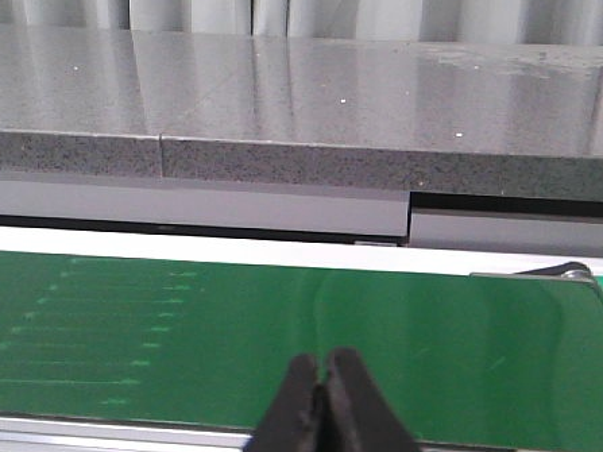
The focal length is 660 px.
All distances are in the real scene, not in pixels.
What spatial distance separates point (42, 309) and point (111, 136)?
0.798 feet

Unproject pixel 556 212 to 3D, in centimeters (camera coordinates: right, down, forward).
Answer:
(22.7, -1.2, 58.8)

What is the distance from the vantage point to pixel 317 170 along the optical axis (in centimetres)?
57.4

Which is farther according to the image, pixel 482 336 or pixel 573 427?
pixel 482 336

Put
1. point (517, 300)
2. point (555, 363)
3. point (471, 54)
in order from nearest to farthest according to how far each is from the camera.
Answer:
point (555, 363) → point (517, 300) → point (471, 54)

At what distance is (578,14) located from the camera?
108.3cm

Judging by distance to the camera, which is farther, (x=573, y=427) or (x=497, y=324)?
(x=497, y=324)

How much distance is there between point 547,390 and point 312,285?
0.14m

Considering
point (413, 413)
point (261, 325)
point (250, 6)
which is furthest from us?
point (250, 6)

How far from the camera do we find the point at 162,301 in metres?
0.38

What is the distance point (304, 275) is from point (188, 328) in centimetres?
8.2

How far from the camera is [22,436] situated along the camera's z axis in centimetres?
30.0

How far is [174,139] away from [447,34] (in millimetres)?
706

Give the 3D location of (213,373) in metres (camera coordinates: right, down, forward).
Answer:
(-0.042, 0.071, 0.323)

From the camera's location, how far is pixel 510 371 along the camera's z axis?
323 mm

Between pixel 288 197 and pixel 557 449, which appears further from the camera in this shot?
pixel 288 197

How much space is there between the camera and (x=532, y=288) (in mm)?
395

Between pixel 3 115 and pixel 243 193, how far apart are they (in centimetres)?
23.8

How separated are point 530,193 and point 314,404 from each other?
0.51 metres

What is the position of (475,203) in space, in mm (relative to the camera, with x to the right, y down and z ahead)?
(156, -21, 592)

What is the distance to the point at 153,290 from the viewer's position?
39.1cm

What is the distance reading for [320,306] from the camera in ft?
1.23

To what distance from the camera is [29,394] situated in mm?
308
